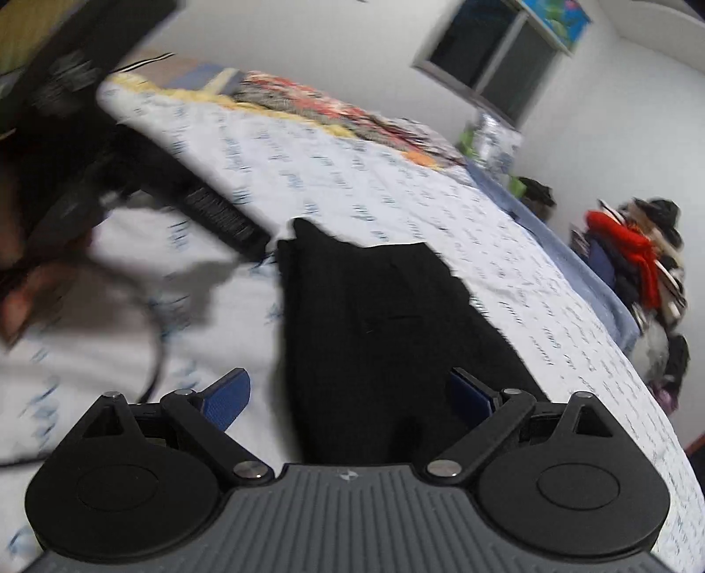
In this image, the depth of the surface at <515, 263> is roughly 52.5 centimeters.
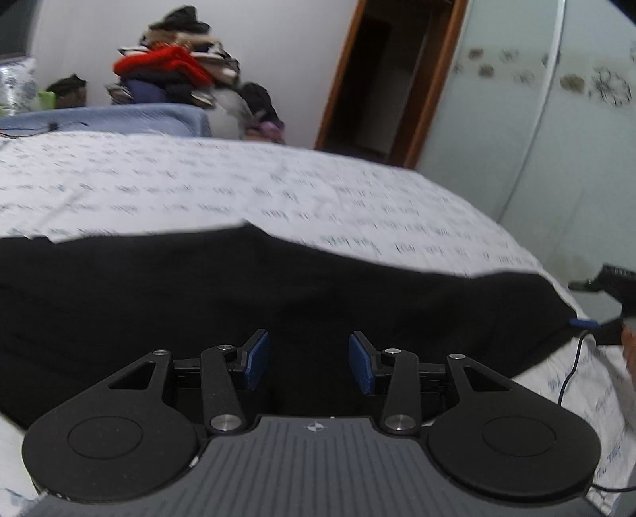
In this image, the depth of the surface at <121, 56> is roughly 165.0 centimeters.
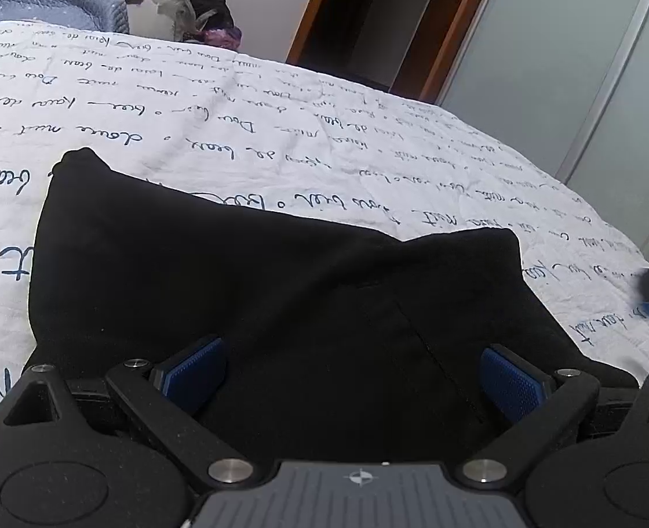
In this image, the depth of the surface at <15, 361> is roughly 11.3 centimeters.
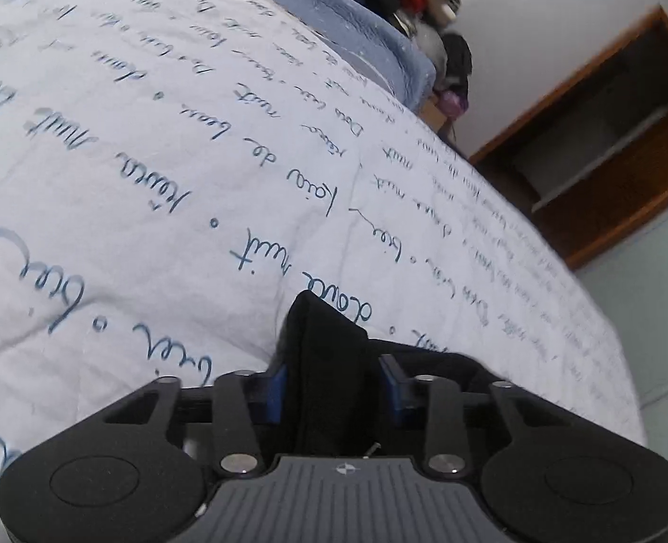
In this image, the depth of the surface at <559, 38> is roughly 150.9 centimeters.
